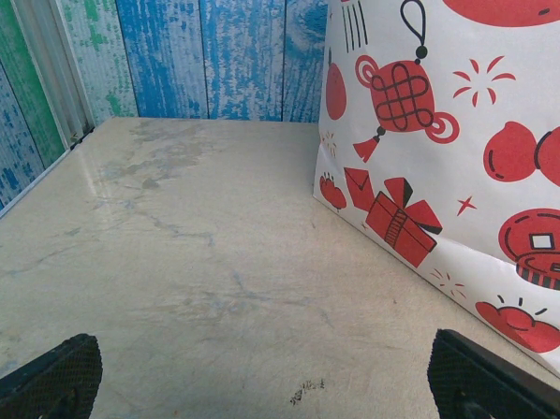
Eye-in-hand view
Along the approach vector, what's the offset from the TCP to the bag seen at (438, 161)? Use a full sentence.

Along where the gripper points, the separation between its tips and the bag seen at (438, 161) is 4.3 in.

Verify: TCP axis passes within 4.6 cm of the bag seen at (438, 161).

nope

